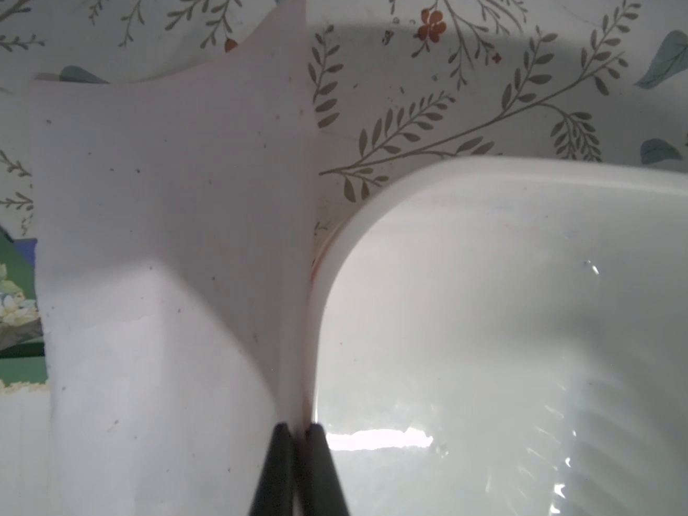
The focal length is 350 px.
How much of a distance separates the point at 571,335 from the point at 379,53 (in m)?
0.142

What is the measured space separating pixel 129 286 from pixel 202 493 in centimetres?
8.6

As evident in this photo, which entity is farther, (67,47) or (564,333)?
(564,333)

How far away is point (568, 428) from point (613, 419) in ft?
0.057

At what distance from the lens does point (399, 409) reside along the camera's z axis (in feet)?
0.515

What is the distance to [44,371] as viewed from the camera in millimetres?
126

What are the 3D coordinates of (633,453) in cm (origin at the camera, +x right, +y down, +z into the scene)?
(11.6, 7.4, 16.5)

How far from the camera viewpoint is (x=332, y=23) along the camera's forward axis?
0.471 ft

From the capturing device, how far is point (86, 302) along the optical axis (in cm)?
13.1

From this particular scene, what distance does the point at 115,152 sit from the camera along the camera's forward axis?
5.09 inches

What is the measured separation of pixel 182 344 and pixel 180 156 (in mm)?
73

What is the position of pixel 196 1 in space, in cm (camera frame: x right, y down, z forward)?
(-5.9, -9.6, 12.9)

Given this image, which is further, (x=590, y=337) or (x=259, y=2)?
(x=590, y=337)

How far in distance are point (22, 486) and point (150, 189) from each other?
0.118m

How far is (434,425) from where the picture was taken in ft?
0.532

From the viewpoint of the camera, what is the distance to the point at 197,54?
0.434ft

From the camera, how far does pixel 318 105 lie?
0.483ft

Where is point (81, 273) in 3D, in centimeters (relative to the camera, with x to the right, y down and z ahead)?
(-10.7, 0.6, 13.0)

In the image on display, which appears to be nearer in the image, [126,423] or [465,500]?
[126,423]

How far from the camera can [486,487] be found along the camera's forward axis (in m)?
0.172

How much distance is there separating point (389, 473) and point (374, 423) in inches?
0.89
